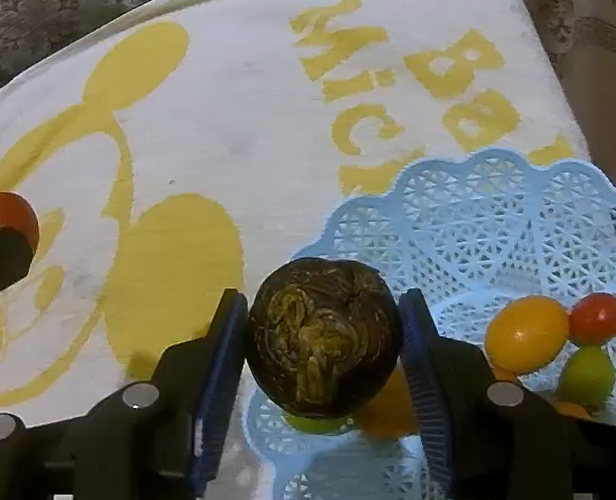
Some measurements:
In the real scene, the tomato located at 4,215 and the light blue lattice basket located at 491,217 are separated by 22 cm, point to point.
The additional distance from the camera to the tomato located at 4,215, beyond the dark brown wrinkled fruit located at 321,337, is 4 cm.
Of the light blue lattice basket located at 491,217 and the orange fruit located at 525,333, the one nearer the lens is the orange fruit.
The z-distance from the camera to point 198,179 is 38 cm.
Looking through the camera, point 496,455 is about 7 cm away.
The photo places point 66,225 at a depth of 43 cm.
Of point 96,356 and point 116,452, the camera is farther from point 96,356.
As the crow flies, the dark brown wrinkled fruit located at 321,337 to the orange fruit located at 525,333 is 14 cm.
